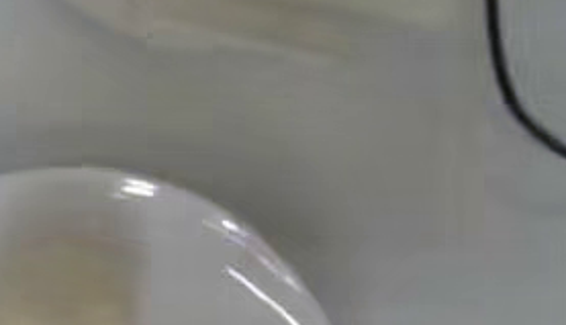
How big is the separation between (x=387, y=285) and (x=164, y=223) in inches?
5.86

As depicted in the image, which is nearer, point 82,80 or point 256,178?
point 82,80

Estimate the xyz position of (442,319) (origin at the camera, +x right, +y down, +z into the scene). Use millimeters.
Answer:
(97, 98, 436)

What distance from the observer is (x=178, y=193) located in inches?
13.93

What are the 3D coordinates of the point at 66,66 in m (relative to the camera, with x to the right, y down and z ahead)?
(-0.118, -0.053, 0.360)

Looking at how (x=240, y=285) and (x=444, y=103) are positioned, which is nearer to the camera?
(x=240, y=285)

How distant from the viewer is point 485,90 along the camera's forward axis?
46.8 centimetres

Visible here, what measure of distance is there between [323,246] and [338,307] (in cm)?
3.7

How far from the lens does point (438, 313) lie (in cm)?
43.5

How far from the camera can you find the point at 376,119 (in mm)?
434

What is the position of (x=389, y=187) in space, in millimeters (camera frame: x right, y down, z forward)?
(62, 16, 431)

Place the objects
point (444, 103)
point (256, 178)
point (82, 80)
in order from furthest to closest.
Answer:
point (444, 103), point (256, 178), point (82, 80)

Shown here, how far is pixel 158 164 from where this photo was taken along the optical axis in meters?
0.373

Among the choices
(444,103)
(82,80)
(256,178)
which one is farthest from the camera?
(444,103)

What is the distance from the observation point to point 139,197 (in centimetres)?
34.7

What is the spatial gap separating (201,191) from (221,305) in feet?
0.215

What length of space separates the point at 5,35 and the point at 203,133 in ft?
0.398

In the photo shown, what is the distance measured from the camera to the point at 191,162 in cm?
38.1

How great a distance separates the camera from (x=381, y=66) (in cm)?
43.9

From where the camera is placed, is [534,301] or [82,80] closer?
[82,80]

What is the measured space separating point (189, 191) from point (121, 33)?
96 mm

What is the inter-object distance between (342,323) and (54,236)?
0.179 metres

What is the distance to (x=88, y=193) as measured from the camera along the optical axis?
13.26 inches
